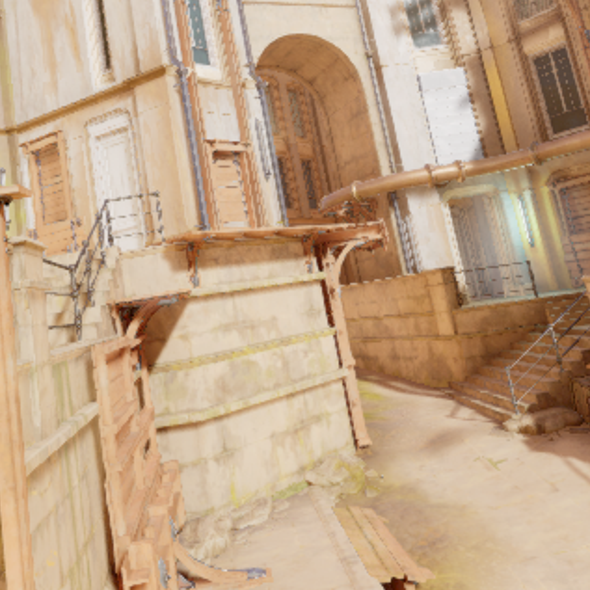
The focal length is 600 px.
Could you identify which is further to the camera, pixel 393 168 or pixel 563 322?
pixel 393 168

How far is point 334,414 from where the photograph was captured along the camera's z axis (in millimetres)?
13686

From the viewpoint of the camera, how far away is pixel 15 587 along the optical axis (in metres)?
3.10

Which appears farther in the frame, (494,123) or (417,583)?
(494,123)

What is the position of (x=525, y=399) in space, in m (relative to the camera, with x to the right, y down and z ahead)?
(4.90, 2.11, 14.31)

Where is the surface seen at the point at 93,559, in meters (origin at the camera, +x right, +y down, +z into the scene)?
(-2.10, 2.66, 6.40)

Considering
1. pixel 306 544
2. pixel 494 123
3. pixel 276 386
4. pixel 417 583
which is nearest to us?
pixel 417 583

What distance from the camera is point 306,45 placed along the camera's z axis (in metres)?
19.2

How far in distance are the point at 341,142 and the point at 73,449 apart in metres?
17.0

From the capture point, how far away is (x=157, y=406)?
11.0m

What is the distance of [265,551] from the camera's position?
9.89 m

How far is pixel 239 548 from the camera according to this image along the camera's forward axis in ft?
33.3

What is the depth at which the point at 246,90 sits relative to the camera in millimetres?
15765

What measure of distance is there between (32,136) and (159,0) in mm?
5300

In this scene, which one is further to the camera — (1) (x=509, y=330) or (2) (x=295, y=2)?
(2) (x=295, y=2)

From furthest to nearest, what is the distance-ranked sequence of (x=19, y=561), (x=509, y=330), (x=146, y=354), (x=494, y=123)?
(x=494, y=123), (x=509, y=330), (x=146, y=354), (x=19, y=561)

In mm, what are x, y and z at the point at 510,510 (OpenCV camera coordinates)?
(3425, 3403, 11048)

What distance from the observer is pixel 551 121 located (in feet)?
62.8

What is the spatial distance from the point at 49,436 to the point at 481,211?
1877 centimetres

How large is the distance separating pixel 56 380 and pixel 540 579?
7272 millimetres

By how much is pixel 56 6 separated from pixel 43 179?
503cm

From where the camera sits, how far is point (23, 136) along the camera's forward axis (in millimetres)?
15813

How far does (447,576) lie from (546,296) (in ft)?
30.8
